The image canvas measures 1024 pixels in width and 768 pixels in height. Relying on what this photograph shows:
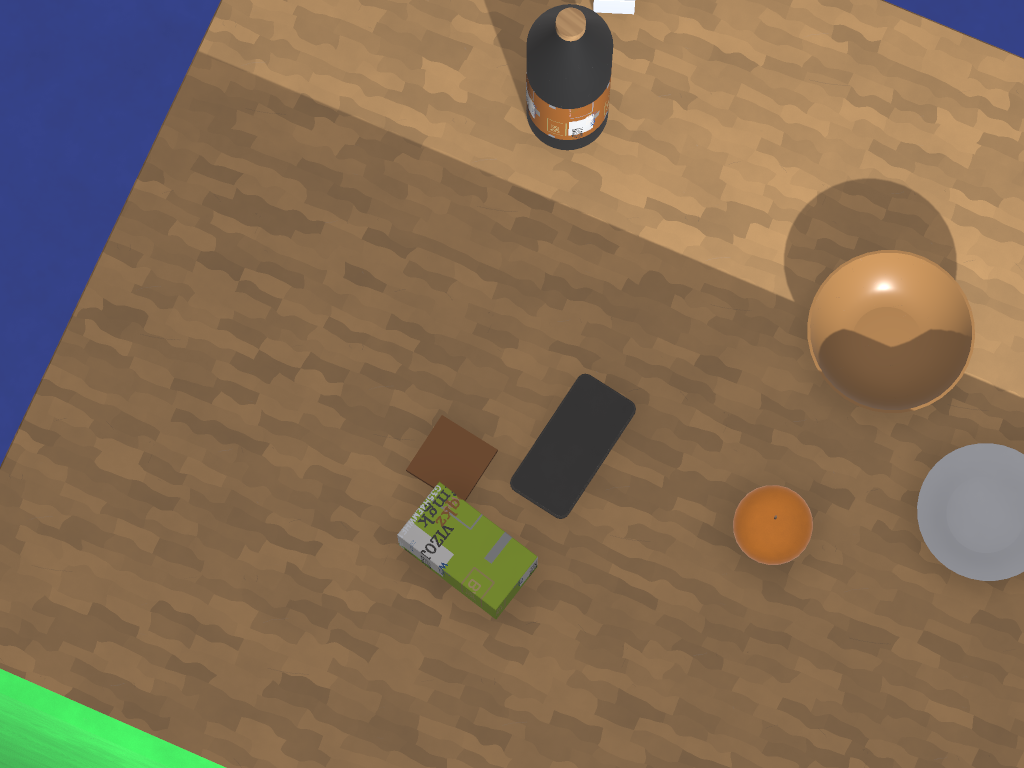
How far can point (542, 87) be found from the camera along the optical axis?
13.032 ft

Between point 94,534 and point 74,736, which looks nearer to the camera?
point 74,736

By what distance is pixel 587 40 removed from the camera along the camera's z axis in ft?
12.80

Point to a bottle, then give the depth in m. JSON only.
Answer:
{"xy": [568, 76], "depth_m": 3.926}

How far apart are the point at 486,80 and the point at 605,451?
16.78 inches

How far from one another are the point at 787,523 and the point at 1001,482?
246mm

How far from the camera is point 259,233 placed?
414.7cm

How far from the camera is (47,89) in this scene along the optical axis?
16.318 ft

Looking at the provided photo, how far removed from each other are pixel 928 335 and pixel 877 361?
0.200ft

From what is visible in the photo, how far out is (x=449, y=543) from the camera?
4010 millimetres

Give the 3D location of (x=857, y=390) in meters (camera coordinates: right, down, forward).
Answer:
(0.362, 0.007, 4.087)

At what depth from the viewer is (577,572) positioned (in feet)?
13.34

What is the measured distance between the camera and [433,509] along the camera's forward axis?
13.180ft

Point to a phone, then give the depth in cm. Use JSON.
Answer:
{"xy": [573, 446], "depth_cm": 408.8}

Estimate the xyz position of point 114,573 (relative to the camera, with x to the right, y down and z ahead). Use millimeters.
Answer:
(-414, 198, 4068)

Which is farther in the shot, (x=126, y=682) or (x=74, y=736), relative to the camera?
(x=126, y=682)

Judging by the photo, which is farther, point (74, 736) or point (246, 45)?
point (246, 45)

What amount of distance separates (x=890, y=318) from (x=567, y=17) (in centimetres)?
51.7

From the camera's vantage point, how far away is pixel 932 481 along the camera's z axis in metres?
4.07
